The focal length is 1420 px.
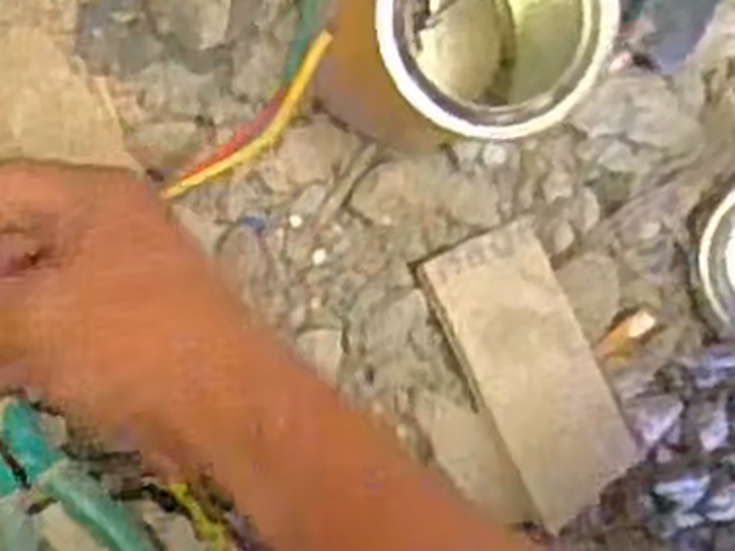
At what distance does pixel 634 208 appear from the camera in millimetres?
618

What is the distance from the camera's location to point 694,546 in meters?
0.62

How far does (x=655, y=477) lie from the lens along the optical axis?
613 millimetres

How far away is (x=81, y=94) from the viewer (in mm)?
552

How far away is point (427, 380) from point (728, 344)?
12.3 cm

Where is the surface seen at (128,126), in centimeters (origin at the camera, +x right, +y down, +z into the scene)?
(-9.5, -6.0, 55.9)

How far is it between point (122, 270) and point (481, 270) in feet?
0.64

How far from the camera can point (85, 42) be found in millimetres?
552

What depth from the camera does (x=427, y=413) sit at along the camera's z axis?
59.0 cm

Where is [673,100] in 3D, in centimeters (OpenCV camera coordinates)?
(12.3, -7.2, 61.6)

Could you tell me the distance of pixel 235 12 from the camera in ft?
1.89

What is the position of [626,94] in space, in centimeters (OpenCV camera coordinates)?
(10.4, -7.4, 61.3)

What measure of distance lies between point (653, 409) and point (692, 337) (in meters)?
0.03

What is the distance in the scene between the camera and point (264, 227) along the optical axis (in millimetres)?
582

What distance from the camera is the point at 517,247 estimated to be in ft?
1.95
